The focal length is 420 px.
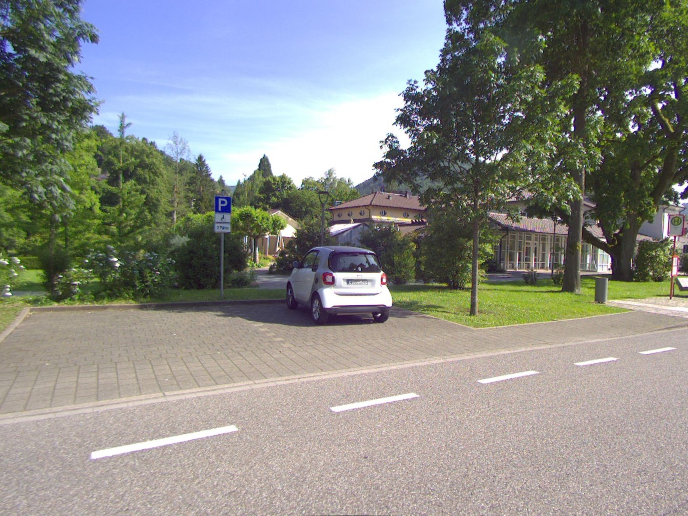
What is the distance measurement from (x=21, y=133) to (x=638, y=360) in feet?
34.2

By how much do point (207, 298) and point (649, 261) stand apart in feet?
85.0

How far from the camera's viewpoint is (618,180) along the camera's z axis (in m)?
23.7

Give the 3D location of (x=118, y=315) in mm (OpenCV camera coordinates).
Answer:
(-4420, 1083, 8370)

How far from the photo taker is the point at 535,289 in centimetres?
1581

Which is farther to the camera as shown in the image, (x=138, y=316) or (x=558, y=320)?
(x=558, y=320)

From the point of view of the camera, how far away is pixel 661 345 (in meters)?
7.67

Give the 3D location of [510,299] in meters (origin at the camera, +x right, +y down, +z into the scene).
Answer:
(5.09, 1.22, 12.81)

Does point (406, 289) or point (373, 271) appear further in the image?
point (406, 289)

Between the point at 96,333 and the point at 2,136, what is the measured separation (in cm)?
331

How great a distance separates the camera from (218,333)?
725 cm

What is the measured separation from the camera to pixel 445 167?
1210 centimetres

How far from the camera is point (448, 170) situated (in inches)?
438

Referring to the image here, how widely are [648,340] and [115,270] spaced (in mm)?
11367

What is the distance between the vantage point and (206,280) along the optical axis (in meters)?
12.9

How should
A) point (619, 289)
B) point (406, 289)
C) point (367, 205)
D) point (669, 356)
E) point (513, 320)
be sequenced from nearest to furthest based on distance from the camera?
point (669, 356), point (513, 320), point (406, 289), point (619, 289), point (367, 205)

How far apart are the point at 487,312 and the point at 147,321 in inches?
308

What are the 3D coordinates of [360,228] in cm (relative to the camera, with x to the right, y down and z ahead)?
(124, -203, 3022)

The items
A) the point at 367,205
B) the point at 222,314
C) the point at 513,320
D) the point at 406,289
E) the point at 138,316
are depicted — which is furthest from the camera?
the point at 367,205

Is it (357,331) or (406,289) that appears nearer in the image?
(357,331)

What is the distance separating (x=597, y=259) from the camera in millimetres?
40299

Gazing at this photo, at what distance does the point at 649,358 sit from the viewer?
6674 mm

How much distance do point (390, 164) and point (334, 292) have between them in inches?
142
